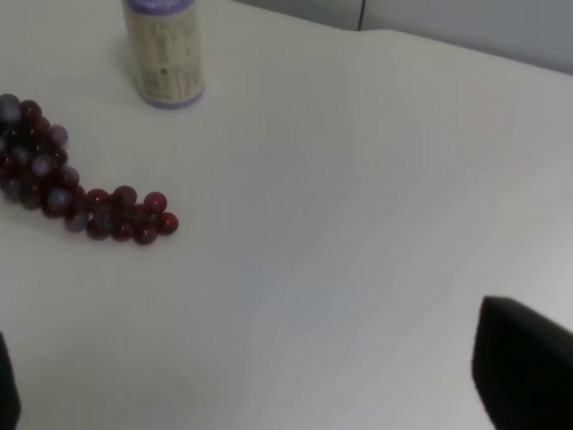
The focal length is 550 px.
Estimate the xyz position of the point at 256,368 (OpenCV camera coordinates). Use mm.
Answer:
(-23, 94, 365)

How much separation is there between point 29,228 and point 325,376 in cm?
24.0

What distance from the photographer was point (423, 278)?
41.3 centimetres

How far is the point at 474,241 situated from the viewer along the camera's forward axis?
1.432 feet

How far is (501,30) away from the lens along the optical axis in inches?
23.46

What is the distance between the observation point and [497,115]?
52.3 cm

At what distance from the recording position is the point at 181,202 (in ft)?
1.440

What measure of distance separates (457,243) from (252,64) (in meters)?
0.265

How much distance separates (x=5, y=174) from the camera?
37.8 cm

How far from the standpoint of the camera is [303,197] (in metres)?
0.451

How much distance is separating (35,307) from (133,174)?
0.133 metres

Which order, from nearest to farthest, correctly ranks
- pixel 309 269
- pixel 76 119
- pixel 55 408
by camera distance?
pixel 55 408, pixel 309 269, pixel 76 119

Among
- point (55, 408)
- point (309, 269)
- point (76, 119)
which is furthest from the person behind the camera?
point (76, 119)

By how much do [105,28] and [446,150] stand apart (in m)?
0.359

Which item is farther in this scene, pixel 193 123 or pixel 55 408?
pixel 193 123

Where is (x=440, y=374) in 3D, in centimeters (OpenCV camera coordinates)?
(10.1, 10.0, 37.4)

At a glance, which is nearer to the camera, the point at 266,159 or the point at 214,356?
the point at 214,356

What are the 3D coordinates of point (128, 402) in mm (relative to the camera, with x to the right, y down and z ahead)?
(-102, 110, 344)

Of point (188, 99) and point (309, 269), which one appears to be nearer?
point (309, 269)

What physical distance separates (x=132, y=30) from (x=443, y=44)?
0.319 meters

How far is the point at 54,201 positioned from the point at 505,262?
13.11 inches

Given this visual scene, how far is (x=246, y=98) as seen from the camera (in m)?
0.515

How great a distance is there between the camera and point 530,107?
531mm
